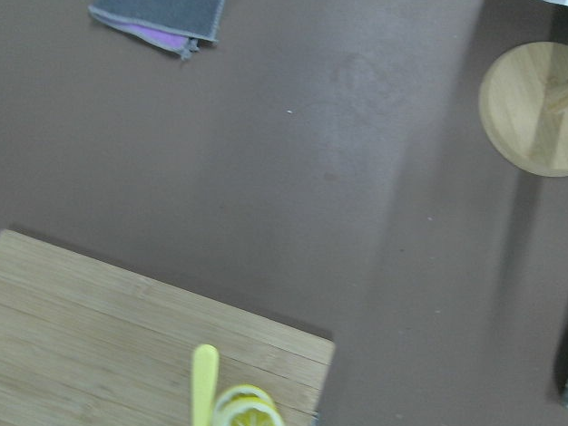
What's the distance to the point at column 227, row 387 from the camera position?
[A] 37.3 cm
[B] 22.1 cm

[A] 37.3 cm

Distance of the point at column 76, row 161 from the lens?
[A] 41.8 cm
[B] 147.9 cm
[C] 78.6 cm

[A] 41.8 cm

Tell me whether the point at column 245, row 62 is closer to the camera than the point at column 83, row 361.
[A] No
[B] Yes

[A] No

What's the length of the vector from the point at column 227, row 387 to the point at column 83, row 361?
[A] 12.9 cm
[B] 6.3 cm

[A] 12.9 cm

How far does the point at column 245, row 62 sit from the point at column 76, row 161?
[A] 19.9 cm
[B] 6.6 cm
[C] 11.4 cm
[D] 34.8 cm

[A] 19.9 cm

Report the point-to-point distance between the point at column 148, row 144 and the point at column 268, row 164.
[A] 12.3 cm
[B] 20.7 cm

[A] 12.3 cm

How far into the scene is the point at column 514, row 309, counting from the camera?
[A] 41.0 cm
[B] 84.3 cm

[A] 41.0 cm

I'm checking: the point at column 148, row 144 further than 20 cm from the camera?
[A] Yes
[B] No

[A] Yes

